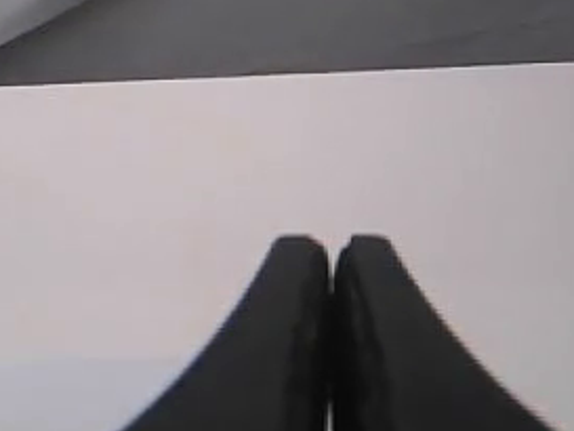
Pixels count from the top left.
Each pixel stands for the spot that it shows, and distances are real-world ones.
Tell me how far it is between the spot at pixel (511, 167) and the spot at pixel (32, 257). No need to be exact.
Approximately 11 inches.
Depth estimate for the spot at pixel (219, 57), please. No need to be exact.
It's about 41 inches away.
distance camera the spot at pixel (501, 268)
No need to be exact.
Its depth is about 20 inches.
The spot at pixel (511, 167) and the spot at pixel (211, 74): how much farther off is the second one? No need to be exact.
Close to 18 inches.
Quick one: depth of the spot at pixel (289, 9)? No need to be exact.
The depth is 39 inches.
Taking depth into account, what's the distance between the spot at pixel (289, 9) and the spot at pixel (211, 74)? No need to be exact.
About 5 inches apart.
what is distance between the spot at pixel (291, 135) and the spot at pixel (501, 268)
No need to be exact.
I get 7 inches.
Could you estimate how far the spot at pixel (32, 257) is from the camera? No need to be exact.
Estimated at 23 inches.
